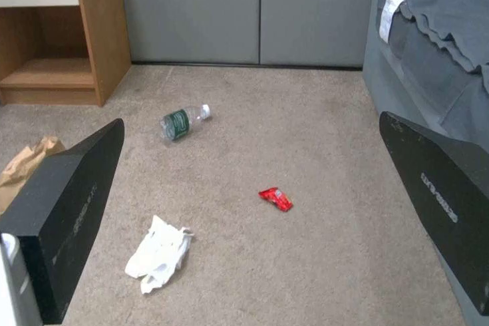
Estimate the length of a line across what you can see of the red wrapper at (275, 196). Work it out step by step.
Actual size ≈ 6.8 cm
Opposite edges: (266, 190), (291, 207)
Size in the image = √((291 - 266)² + (207 - 190)²) = 30 px
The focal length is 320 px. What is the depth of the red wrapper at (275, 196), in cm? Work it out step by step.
Distance = focal length × actual size / size in the image = 320 × 6.8 / 30 = 72.5 cm
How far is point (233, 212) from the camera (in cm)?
74.8
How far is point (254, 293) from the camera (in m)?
0.60
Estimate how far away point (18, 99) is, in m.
1.15
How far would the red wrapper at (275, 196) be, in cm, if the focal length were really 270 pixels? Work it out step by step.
Distance = focal length × actual size / size in the image = 270 × 6.8 / 30 = 61.2 cm
